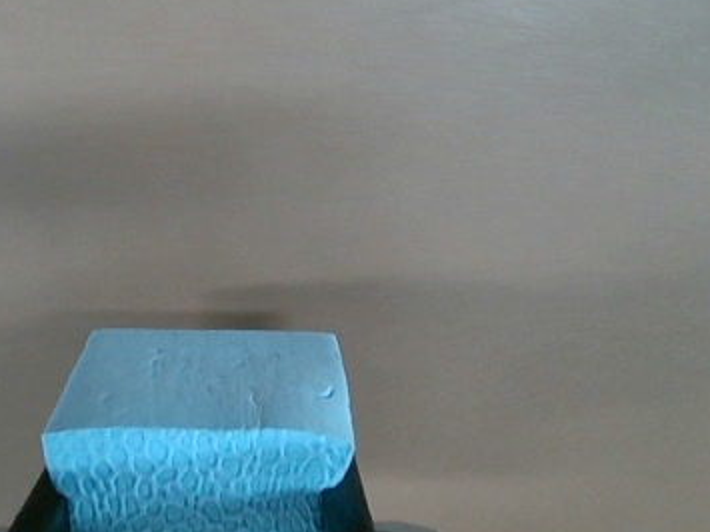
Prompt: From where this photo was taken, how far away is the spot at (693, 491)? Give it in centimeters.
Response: Approximately 25.4 centimeters.

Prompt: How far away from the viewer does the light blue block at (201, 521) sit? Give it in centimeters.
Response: Approximately 13.9 centimeters.

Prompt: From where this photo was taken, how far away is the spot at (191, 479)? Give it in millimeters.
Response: Approximately 139 millimeters.

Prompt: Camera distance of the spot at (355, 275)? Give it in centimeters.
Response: Approximately 22.6 centimeters.

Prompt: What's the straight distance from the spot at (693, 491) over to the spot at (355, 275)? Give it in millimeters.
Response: Approximately 124 millimeters.

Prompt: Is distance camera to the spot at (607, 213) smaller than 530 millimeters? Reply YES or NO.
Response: YES.

